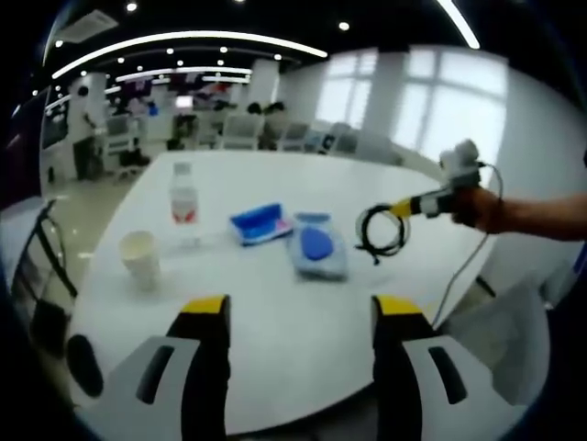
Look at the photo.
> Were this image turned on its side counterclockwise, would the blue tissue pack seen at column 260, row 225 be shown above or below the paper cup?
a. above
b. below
a. above
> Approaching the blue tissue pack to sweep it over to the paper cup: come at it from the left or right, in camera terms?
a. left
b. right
b. right
